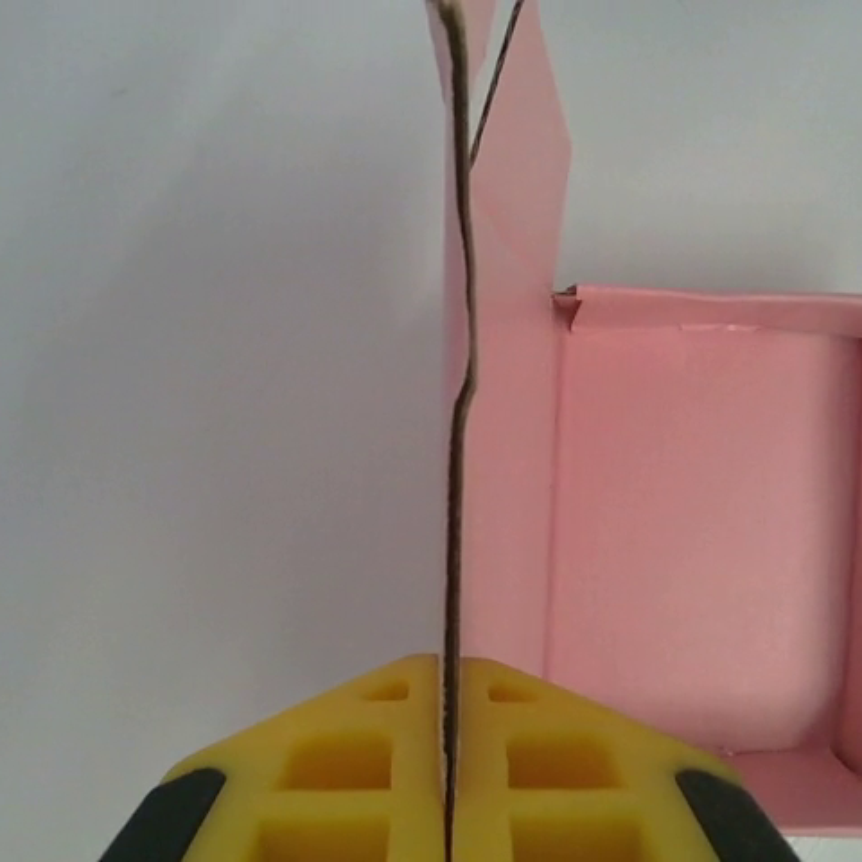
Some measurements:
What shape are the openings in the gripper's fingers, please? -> The openings are roughly rectangular.
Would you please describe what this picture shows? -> Yellow gripper fingers are holding the edge of the raised lid of an open pink cardboard box on a pale surface.
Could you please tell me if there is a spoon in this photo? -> No, there isn't.
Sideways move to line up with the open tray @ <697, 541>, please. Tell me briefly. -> 0.079 metres right, approximately.
